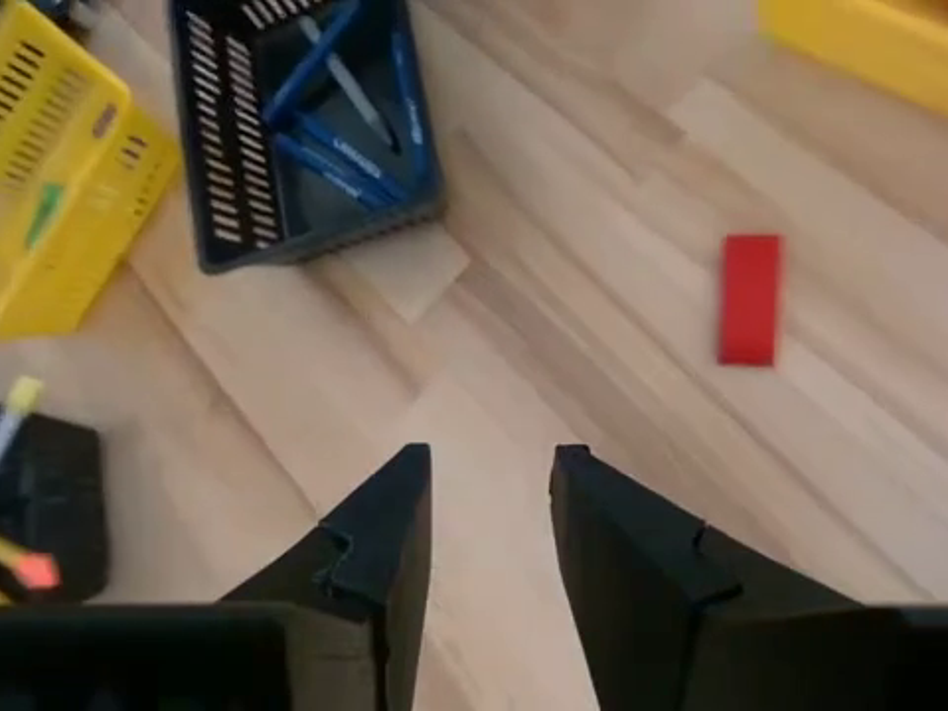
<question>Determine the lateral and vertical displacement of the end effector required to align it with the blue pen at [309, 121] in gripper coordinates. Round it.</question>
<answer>left: 7 centimetres and up: 6 centimetres</answer>
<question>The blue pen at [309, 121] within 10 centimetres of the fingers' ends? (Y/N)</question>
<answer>N</answer>
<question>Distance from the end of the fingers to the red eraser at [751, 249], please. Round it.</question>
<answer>about 18 centimetres</answer>
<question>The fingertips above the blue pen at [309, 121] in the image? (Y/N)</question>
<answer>N</answer>
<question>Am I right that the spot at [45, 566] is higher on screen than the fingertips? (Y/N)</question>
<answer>N</answer>
